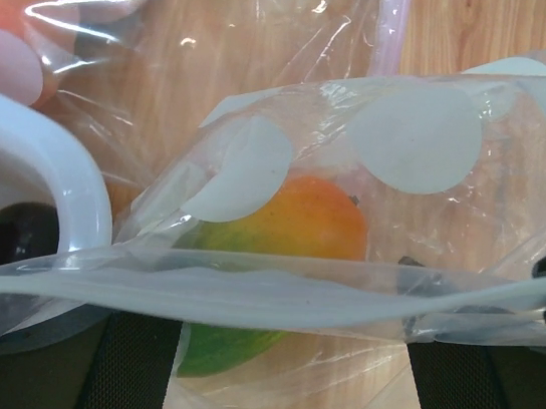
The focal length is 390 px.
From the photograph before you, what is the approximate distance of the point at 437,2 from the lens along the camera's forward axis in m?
0.220

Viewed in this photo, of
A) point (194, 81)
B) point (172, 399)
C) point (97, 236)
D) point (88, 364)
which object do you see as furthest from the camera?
point (194, 81)

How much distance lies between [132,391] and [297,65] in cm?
17.9

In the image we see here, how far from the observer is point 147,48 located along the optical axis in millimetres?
225

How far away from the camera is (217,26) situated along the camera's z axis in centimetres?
22.5

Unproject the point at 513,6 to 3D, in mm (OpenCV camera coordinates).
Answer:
(137, -113, 218)

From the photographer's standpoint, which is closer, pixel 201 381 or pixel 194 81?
pixel 201 381

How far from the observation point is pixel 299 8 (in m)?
0.224

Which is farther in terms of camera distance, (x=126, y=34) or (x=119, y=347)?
(x=126, y=34)

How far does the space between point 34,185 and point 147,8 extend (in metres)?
0.131

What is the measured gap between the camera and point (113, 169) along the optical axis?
21.4 cm

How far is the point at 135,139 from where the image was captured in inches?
8.52

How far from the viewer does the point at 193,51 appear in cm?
22.3

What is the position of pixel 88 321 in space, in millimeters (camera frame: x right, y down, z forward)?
(-39, 25, 84)

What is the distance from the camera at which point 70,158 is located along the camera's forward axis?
10.9 centimetres

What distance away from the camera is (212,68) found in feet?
0.726

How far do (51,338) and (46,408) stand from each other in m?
0.013

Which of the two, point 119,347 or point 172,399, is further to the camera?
point 172,399

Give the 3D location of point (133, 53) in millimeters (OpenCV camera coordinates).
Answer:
(-77, -84, 225)

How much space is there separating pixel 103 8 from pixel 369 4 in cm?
15.0

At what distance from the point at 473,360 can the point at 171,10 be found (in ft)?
0.750

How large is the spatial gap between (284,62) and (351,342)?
0.155 m

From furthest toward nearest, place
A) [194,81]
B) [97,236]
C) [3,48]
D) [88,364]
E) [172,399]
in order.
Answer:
[194,81] → [172,399] → [3,48] → [97,236] → [88,364]
